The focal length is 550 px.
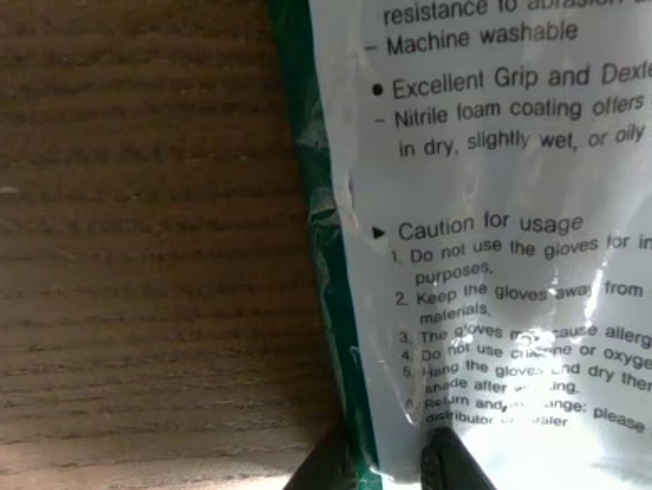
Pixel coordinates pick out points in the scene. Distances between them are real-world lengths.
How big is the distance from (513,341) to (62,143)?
2.83 inches

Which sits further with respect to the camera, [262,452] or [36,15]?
[262,452]

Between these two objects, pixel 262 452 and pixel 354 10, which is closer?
pixel 354 10

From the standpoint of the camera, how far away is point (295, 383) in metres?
0.090

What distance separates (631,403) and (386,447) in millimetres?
44

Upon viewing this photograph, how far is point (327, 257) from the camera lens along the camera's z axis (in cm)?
8.1

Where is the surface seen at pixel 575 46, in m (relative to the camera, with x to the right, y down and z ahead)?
(0.033, -0.027, 0.070)

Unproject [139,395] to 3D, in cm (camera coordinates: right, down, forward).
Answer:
(-2.9, 2.4, 8.8)

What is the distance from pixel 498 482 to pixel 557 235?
49 mm

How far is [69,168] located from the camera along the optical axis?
3.00 inches

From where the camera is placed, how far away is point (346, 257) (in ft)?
0.264

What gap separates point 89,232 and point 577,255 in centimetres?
7.2

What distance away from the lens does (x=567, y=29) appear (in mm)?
69

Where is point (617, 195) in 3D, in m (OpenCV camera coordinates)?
(0.044, -0.008, 0.078)

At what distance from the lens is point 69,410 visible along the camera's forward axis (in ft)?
0.288

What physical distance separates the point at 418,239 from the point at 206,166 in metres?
0.031

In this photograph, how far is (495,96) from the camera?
0.073 meters

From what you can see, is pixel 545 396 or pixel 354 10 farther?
pixel 545 396

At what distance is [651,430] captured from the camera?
0.091 m

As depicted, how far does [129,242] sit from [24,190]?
1.4cm

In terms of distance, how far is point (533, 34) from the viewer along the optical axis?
7.0cm
